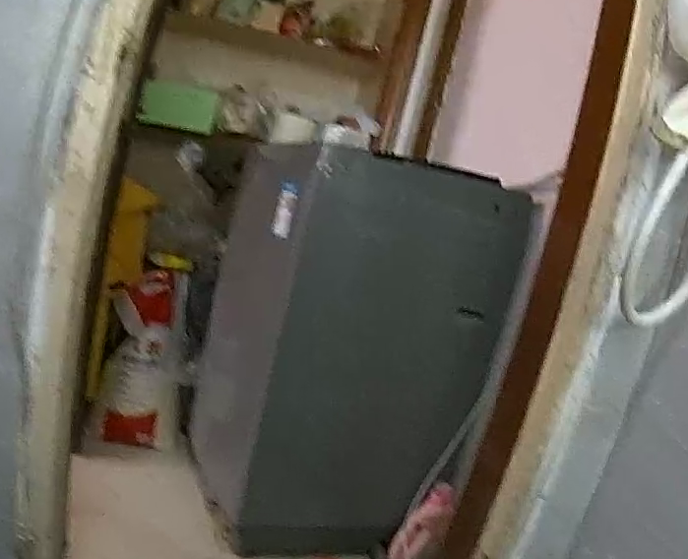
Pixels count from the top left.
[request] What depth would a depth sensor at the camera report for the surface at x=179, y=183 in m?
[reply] 1.62
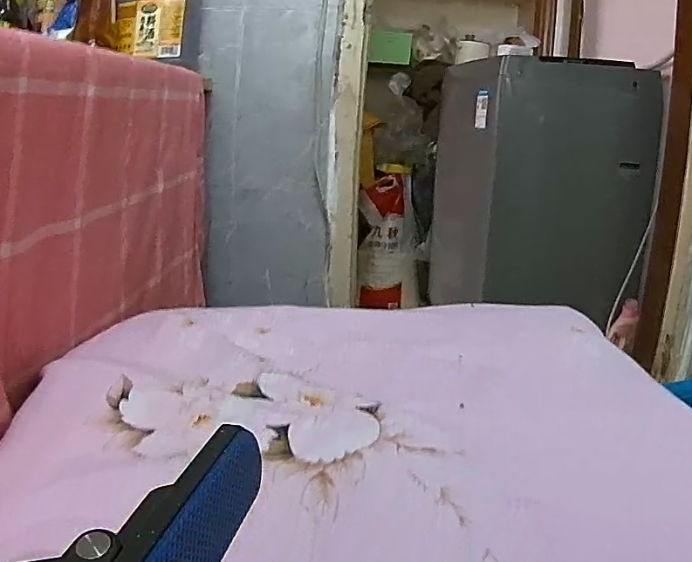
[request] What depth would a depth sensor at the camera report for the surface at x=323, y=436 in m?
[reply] 0.29
